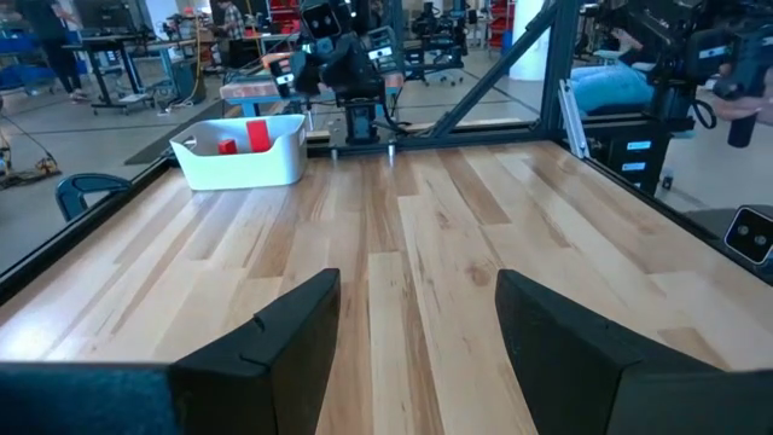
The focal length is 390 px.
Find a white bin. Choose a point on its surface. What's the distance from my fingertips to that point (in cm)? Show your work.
Where the fingertips would meet: pixel (425, 289), depth ≈ 11.0 cm
White bin: pixel (245, 169), depth ≈ 60.6 cm
Forward = object depth - fingertip depth = 60.6 - 11.0 = 49.6 cm
Right of the fingertips ≈ -23.3 cm
Down from the fingertips ≈ -9.9 cm
Distance = √(forward² + right² + down²) = √(49.6² + (-23.3)² + (-9.9)²) = 55.7 cm
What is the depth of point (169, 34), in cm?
491.0
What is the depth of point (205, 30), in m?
5.02
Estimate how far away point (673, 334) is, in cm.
30.6
